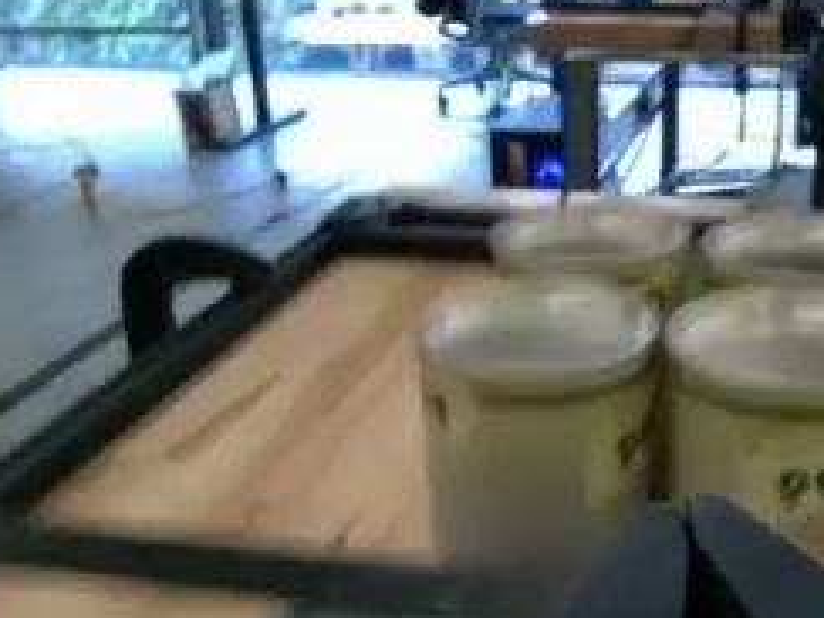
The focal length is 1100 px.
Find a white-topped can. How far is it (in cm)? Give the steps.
Pixel: (619, 244)
Edge pixels: (504, 222), (685, 266)
Span in the image = sqrt((685 - 504)^2 + (266 - 222)^2) = 186 px
Real span: about 6.6 cm
Distance = focal length * real span / span in the image = 1100 * 6.6 / 186 = 39.0 cm
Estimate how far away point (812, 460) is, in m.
0.274
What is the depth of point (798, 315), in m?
0.311
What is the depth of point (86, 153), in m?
4.302
